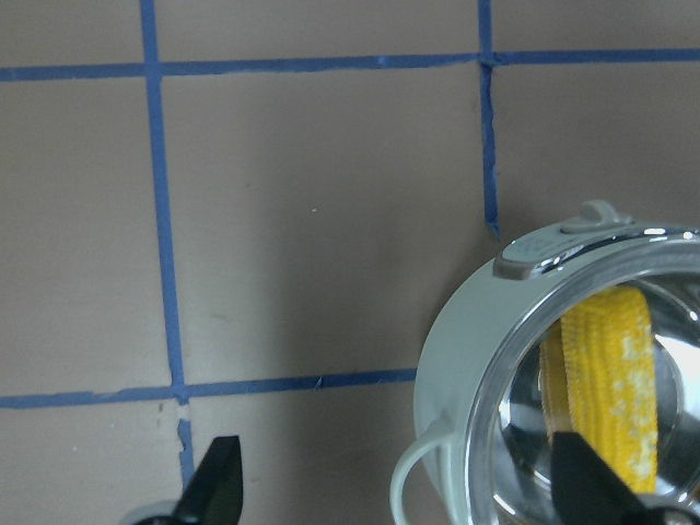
depth order the point at (195,85) vs the point at (604,235) - farther: point at (195,85)
the point at (336,143) depth (from camera) (cm): 38
the point at (244,81) depth estimate (cm): 37
distance from the point at (224,182) to the point at (195,85) (cm): 7
estimated 3D distance, the point at (199,72) to the point at (604,235) (cm): 29
depth reading for the point at (199,72) (cm): 37
